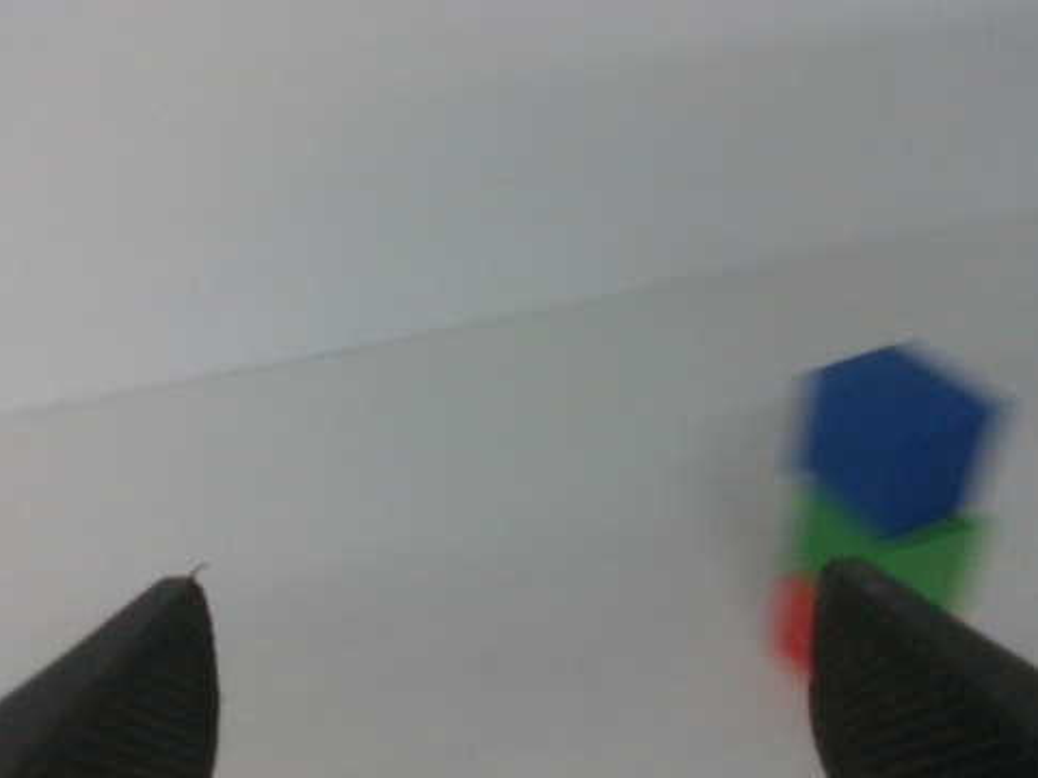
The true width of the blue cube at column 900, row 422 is 67 millimeters.
